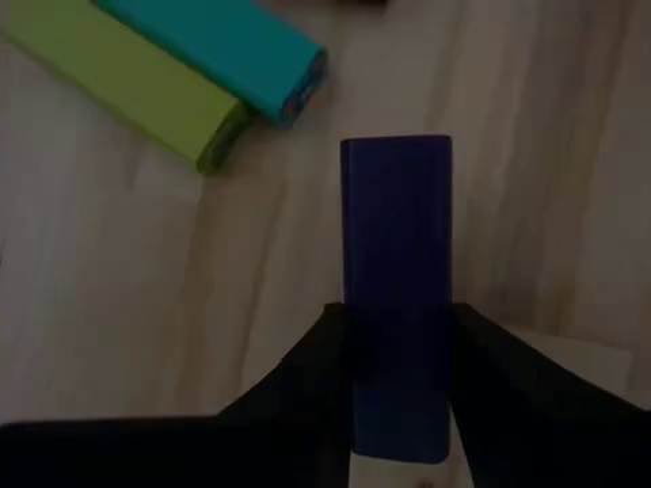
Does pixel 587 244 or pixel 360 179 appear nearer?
pixel 360 179

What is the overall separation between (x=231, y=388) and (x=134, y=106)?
89 millimetres

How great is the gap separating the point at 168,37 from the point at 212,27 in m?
0.01

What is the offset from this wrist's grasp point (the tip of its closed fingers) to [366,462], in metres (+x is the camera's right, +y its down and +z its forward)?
(-0.007, 0.046, 0.023)

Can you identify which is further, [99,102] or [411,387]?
[99,102]

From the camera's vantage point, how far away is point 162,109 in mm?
131

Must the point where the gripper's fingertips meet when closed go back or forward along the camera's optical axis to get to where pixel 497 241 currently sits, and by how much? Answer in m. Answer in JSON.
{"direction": "forward", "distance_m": 0.019}

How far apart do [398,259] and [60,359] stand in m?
0.12

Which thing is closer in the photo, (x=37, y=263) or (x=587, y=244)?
(x=587, y=244)

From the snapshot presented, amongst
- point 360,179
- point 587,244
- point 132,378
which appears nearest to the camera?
point 360,179

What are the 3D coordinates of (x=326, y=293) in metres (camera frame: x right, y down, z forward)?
(0.000, 0.015, 0.135)

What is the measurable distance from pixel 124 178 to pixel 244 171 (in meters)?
0.04

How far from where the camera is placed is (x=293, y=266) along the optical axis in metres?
0.14

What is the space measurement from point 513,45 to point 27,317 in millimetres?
177

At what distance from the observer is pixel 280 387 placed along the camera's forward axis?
2.57 inches

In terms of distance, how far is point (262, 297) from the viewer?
138 mm

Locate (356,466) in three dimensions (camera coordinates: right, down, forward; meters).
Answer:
(0.009, 0.067, 0.131)

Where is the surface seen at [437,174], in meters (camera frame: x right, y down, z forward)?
(0.024, -0.015, 0.093)

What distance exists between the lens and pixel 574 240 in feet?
0.41

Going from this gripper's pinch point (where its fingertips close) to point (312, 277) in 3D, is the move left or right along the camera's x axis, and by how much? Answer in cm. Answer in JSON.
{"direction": "left", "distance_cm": 2.3}

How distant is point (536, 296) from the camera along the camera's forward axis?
12.5 cm

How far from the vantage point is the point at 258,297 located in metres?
0.14

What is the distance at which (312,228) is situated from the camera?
0.14 meters

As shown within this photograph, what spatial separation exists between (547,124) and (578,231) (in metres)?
0.03

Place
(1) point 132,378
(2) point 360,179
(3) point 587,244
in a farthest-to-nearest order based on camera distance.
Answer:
(1) point 132,378 → (3) point 587,244 → (2) point 360,179

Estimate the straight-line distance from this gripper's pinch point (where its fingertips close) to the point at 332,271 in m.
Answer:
0.03

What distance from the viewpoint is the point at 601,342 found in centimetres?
12.1
